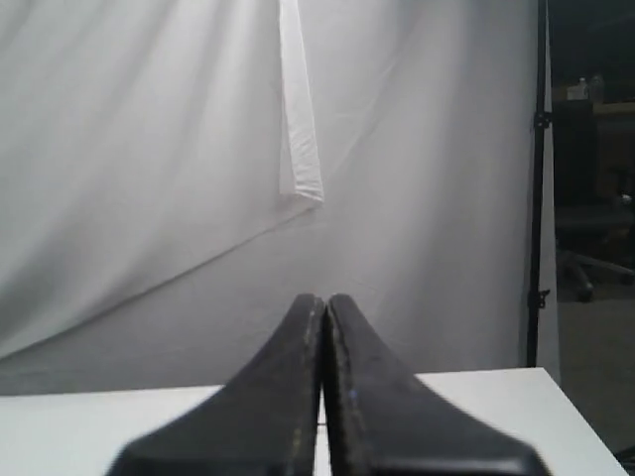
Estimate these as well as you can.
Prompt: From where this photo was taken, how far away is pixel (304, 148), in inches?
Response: 42.1 in or so.

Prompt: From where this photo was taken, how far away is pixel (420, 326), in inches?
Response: 46.5 in or so.

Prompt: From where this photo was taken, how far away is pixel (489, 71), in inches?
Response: 41.6 in or so.

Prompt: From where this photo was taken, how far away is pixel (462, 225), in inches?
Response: 44.4 in or so.

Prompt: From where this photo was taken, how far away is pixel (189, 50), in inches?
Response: 40.3 in or so.

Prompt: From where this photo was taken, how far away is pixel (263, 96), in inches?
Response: 41.2 in or so.

